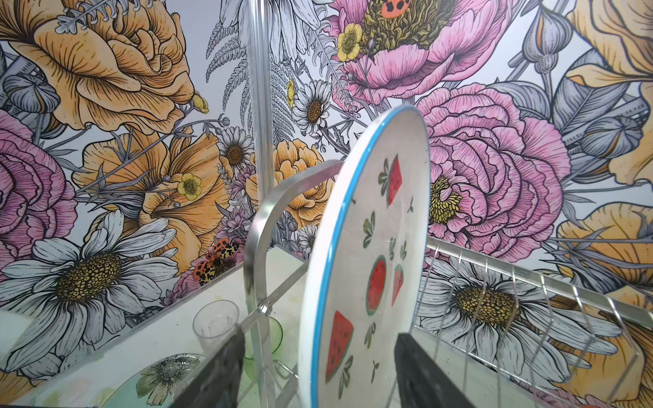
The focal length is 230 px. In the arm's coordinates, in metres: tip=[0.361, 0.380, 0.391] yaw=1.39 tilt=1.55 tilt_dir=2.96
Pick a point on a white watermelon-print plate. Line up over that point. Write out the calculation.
White watermelon-print plate: at (371, 264)
Going straight down, the gripper lands at: (317, 347)
Offset right in the picture ≈ 0.036 m
Offset up in the picture ≈ 0.057 m
Picture right, in the arm's axes = (cos(yaw), sin(yaw)) = (cos(1.39), sin(1.39)) = (0.180, 0.984)
Picture up, in the arm's axes = (-sin(yaw), cos(yaw)) = (-0.984, 0.180)
Move = offset right × picture right + offset up × picture up = 0.036 × (0.180, 0.984) + 0.057 × (-0.984, 0.180) = (-0.050, 0.046) m
Goal = tip + move = (0.361, 0.380) + (-0.050, 0.046) = (0.311, 0.426) m
Length of the move = √((-0.050)² + 0.046²) = 0.068 m
Lined up before the move (within 0.02 m)? 0.068 ≥ 0.02, so no
